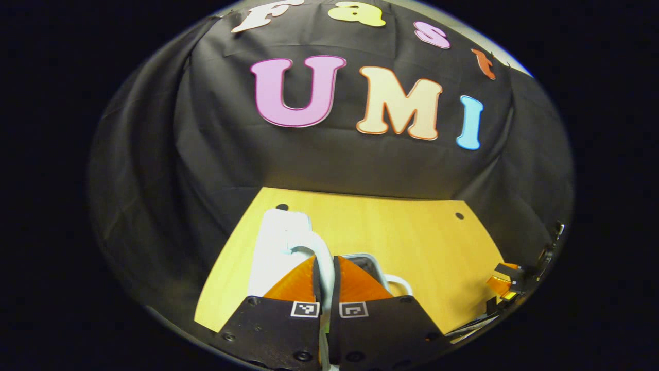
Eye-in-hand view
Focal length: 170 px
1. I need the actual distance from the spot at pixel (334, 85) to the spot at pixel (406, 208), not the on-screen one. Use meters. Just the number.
0.619
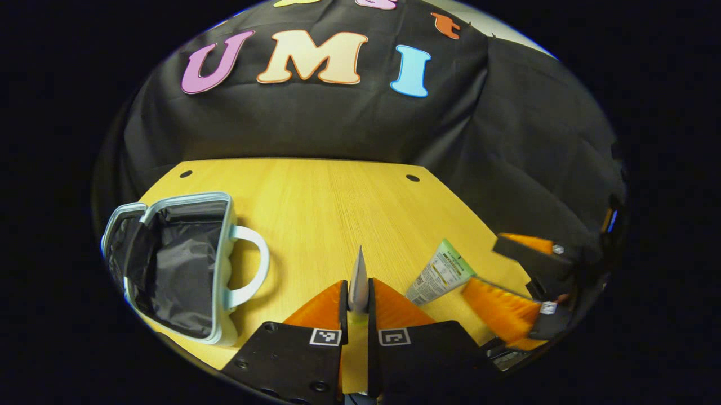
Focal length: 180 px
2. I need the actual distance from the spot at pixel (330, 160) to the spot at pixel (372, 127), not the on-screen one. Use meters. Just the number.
0.206
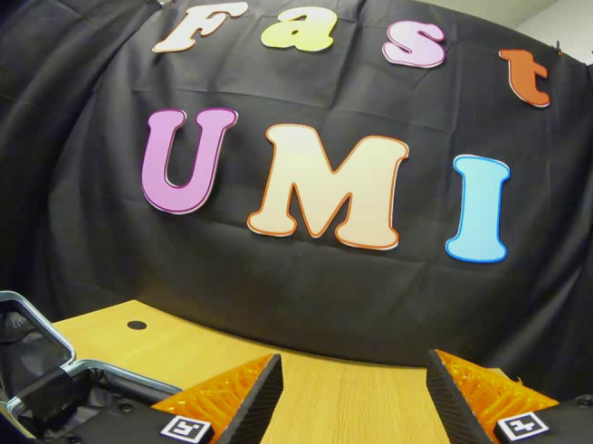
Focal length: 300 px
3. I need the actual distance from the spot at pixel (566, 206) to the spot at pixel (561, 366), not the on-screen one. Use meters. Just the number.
0.612
